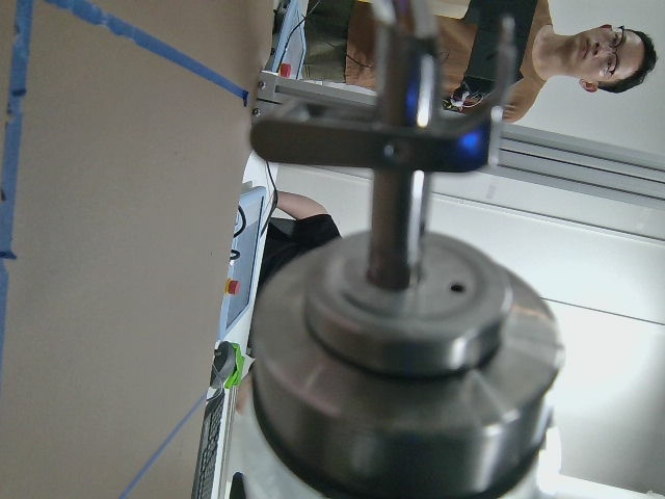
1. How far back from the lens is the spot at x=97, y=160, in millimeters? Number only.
298
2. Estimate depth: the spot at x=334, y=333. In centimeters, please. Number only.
13.5
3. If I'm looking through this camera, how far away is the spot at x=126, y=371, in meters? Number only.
0.407
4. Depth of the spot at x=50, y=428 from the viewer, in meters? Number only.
0.311
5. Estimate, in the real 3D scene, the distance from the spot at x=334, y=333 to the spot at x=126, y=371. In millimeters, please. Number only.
334
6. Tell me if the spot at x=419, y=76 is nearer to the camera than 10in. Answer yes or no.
yes
